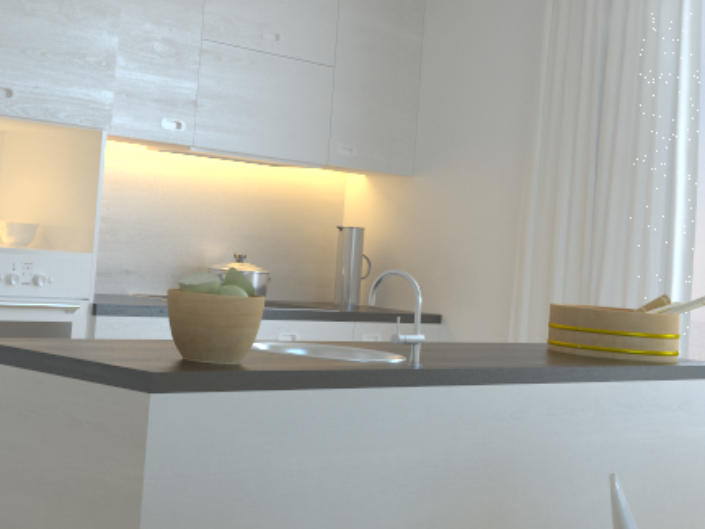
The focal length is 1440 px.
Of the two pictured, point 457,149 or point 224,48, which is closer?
point 224,48

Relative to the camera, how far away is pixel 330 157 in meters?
6.13

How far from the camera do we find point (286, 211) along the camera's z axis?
652 centimetres

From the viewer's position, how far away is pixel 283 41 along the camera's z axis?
5.86 m

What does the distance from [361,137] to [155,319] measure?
1556 mm

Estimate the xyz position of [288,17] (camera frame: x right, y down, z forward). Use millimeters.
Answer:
(-260, -1010, 5873)

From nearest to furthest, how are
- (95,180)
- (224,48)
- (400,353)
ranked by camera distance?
(400,353), (95,180), (224,48)

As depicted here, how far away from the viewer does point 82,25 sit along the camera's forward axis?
4774 mm

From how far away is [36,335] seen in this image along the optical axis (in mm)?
4744

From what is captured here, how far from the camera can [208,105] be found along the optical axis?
218 inches

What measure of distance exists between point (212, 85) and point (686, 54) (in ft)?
6.00

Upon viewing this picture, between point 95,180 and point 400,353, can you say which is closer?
point 400,353

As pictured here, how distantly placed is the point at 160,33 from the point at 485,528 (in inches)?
99.5

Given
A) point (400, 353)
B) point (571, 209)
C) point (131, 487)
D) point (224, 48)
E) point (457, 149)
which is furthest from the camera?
point (457, 149)

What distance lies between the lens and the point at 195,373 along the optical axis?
2761 millimetres

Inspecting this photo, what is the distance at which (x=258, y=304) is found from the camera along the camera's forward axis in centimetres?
299

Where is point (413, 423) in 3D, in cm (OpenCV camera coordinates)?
(13, 35, 331)

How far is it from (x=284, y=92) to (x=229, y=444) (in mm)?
3216

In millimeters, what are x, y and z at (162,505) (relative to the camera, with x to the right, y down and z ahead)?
(-355, 447, 2718)

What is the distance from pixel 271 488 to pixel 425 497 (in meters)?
0.52

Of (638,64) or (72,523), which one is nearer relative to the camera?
(72,523)

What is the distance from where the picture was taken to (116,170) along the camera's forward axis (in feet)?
18.8

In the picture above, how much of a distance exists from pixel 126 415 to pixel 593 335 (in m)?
1.99
